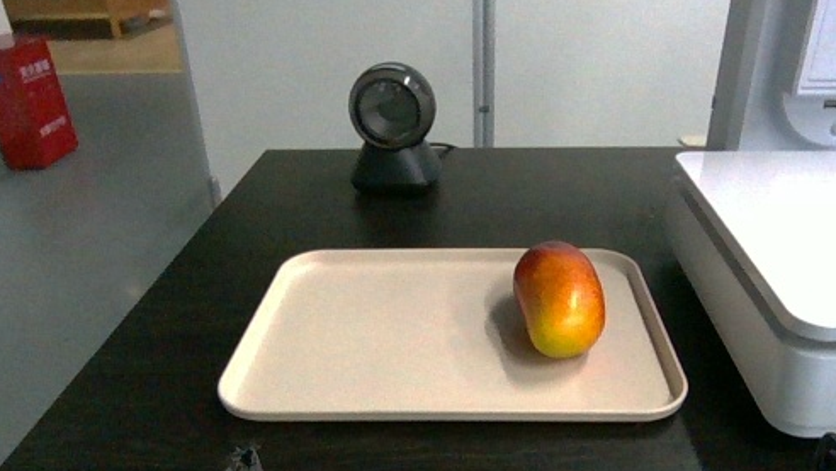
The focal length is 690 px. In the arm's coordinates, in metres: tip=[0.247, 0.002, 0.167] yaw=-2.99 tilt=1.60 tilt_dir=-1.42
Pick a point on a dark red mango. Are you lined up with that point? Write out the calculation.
Dark red mango: at (559, 298)
Going straight down, the gripper lands: below the image
Error right in the image: about 0.051 m
Error up in the image: about 0.325 m
Image right, in the arm's axes = (cos(yaw), sin(yaw)) = (cos(-2.99), sin(-2.99)) = (-0.989, -0.151)
Image up, in the arm's axes = (-sin(yaw), cos(yaw)) = (0.151, -0.989)
Move = error right * image right + error up * image up = 0.051 * (-0.989, -0.151) + 0.325 * (0.151, -0.989) = (-0.001, -0.329) m
Target = tip + move = (0.247, 0.002) + (-0.001, -0.329) = (0.246, -0.327) m
Length of the move = sqrt((-0.001)^2 + (-0.329)^2) = 0.329 m
Lined up (within 0.02 m)? 0.329 >= 0.02, so no
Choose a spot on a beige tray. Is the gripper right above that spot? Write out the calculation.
Beige tray: at (376, 359)
Going straight down, the gripper lands: below the image
Error right in the image: about -0.074 m
Error up in the image: about 0.327 m
Image right, in the arm's axes = (cos(yaw), sin(yaw)) = (cos(-2.99), sin(-2.99)) = (-0.989, -0.151)
Image up, in the arm's axes = (-sin(yaw), cos(yaw)) = (0.151, -0.989)
Move = error right * image right + error up * image up = -0.074 * (-0.989, -0.151) + 0.327 * (0.151, -0.989) = (0.123, -0.312) m
Target = tip + move = (0.247, 0.002) + (0.123, -0.312) = (0.370, -0.310) m
Length of the move = sqrt(0.123^2 + (-0.312)^2) = 0.335 m
Lined up (within 0.02 m)? 0.335 >= 0.02, so no
